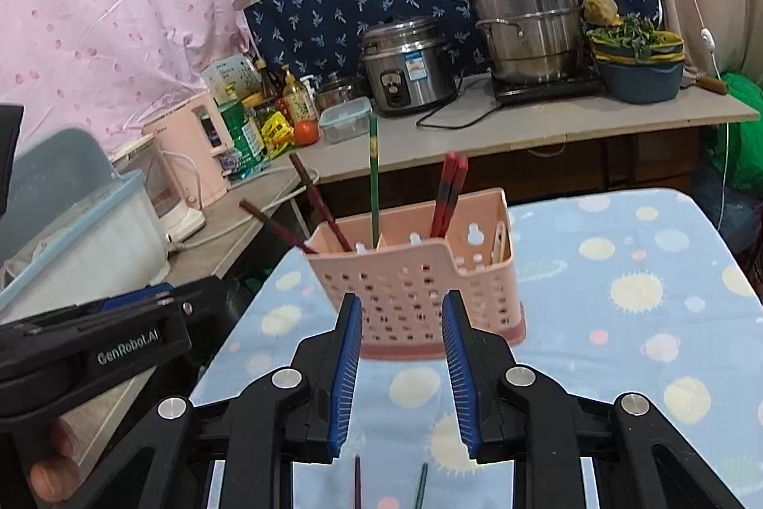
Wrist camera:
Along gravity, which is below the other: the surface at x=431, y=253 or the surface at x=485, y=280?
The one that's lower is the surface at x=485, y=280.
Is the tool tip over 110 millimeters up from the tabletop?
yes
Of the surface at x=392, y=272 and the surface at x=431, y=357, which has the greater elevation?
The one that's higher is the surface at x=392, y=272.
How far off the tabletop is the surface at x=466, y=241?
The surface at x=466, y=241 is 97 millimeters above the tabletop.
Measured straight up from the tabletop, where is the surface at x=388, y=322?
Relative to the tabletop, the height of the surface at x=388, y=322 is 56 millimeters.
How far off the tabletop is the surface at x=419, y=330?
Relative to the tabletop, the height of the surface at x=419, y=330 is 42 millimeters.
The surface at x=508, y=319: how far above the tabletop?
Relative to the tabletop, the height of the surface at x=508, y=319 is 36 millimeters.
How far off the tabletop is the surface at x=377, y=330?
Relative to the tabletop, the height of the surface at x=377, y=330 is 44 millimeters.
